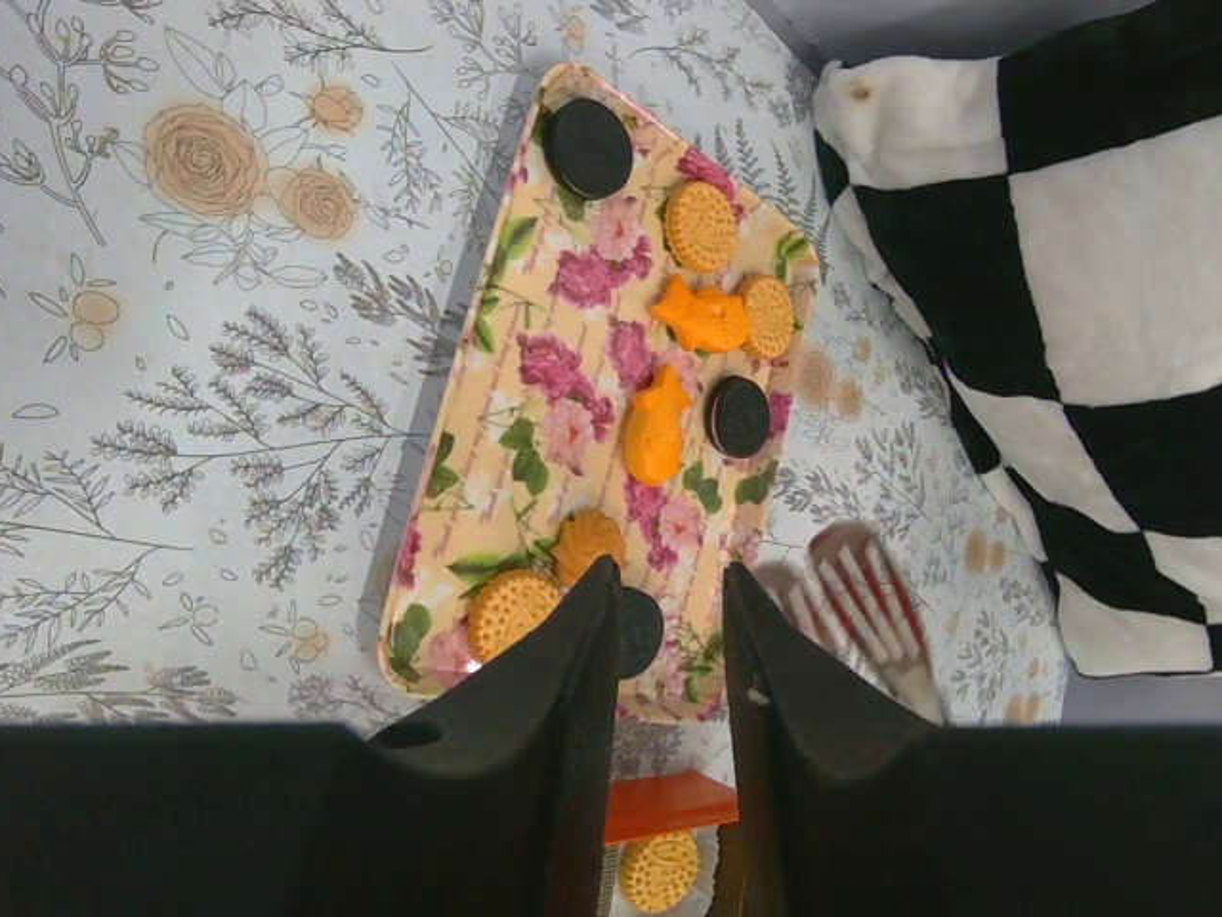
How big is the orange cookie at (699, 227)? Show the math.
True size: about 4.8 cm
Edge pixels: (699, 182), (699, 272)
Apparent size = 272 - 182 = 90 px
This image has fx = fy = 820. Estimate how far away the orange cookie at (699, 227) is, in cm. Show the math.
Distance from the camera = focal length * true size / apparent size = 820 * 4.8 / 90 = 43.7 cm
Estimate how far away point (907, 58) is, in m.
0.468
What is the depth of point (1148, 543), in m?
0.597
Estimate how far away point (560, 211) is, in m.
0.394
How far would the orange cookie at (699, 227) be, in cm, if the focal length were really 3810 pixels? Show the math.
Distance from the camera = focal length * true size / apparent size = 3810 * 4.8 / 90 = 203.2 cm
